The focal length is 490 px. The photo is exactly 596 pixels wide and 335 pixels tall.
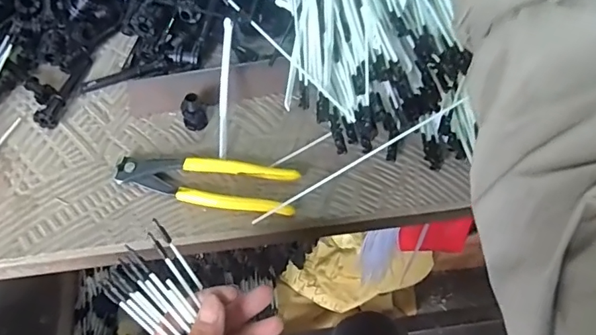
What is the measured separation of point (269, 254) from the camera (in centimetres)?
95.1

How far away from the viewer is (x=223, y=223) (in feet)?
1.42

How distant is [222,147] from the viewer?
0.47 meters

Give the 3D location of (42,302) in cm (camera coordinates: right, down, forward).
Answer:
(-60.8, 32.1, 117.0)

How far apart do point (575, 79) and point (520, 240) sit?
87 millimetres

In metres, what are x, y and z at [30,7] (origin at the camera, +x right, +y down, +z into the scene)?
(-0.285, -0.171, 0.524)

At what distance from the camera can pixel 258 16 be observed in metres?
0.55

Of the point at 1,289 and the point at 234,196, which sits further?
the point at 1,289

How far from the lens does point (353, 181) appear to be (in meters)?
0.47

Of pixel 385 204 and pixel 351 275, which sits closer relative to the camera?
pixel 385 204

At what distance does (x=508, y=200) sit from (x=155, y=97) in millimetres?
362

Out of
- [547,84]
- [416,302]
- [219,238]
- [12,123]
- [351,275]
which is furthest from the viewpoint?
[416,302]

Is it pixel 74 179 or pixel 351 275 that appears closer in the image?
pixel 74 179

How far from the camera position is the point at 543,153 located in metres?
0.25

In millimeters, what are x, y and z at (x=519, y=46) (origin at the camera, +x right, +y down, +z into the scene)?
(115, -63, 256)

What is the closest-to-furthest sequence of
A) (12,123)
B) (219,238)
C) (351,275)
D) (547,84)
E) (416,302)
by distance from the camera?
(547,84), (219,238), (12,123), (351,275), (416,302)

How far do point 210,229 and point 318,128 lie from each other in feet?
0.48

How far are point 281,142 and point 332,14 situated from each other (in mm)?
131

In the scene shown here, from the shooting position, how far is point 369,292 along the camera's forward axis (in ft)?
3.48

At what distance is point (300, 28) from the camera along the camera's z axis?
48.1 centimetres

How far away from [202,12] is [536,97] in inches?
14.95

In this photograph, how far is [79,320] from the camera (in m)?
1.05

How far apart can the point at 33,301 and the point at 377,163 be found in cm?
104.2
